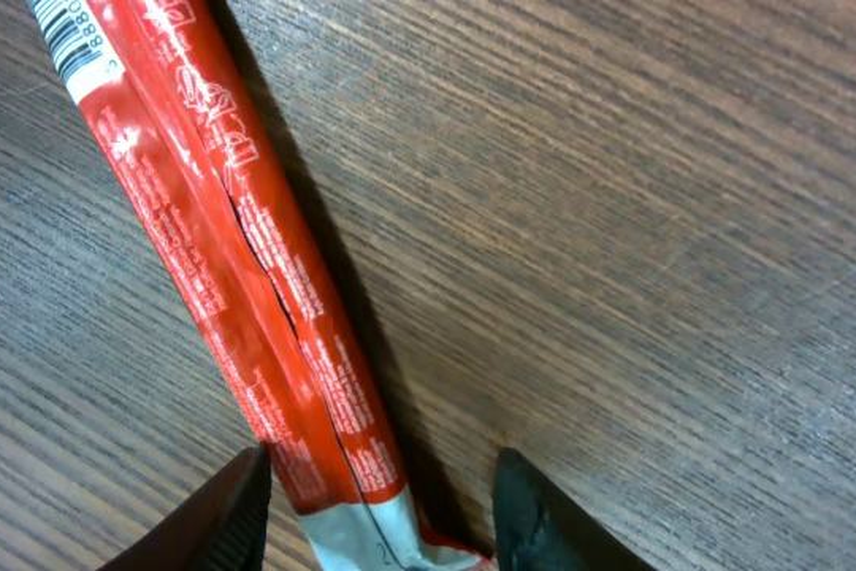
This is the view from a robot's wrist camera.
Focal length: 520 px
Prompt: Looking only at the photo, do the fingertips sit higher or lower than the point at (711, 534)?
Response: Higher.

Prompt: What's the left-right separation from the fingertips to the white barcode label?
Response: 4.9cm left.

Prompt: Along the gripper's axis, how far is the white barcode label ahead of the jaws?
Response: 2.1cm.

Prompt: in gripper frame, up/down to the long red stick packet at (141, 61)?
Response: 7.0cm up.

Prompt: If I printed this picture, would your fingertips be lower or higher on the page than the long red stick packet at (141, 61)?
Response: Lower.

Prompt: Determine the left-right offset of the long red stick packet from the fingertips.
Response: 3.9cm left.

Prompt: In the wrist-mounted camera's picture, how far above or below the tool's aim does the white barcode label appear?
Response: 6.9cm up.

